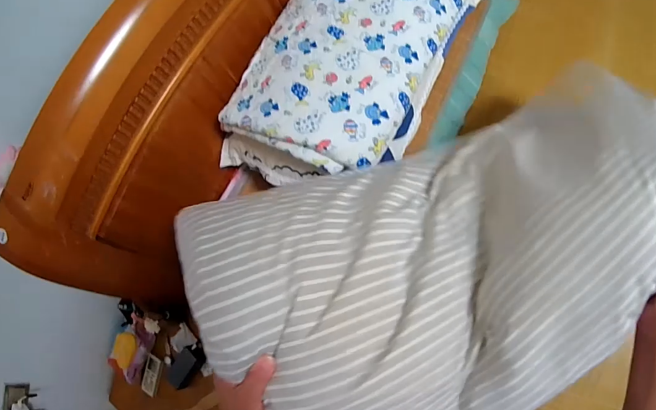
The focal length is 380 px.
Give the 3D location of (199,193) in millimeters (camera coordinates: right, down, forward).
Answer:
(-299, -21, 845)

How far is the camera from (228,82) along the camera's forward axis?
74.1 cm

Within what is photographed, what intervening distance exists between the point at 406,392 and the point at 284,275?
16.3cm

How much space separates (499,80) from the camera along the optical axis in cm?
82.2

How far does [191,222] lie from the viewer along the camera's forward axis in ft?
1.466

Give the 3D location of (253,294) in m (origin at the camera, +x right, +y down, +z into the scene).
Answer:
(-0.076, 0.088, 0.367)

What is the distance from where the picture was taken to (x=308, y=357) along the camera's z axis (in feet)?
1.178

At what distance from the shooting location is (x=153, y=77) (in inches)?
23.58

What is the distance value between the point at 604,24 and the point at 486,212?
88.3cm

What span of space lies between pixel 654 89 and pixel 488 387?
3.274ft

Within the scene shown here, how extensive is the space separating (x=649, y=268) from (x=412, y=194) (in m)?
0.291

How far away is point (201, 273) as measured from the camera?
385 mm

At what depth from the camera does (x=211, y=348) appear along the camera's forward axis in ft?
1.195

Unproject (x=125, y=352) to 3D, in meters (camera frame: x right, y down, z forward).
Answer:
(-0.547, 0.386, 0.843)

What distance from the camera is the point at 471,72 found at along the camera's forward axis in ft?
2.635

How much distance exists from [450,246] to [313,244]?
0.150 metres

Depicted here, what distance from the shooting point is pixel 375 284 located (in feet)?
1.232
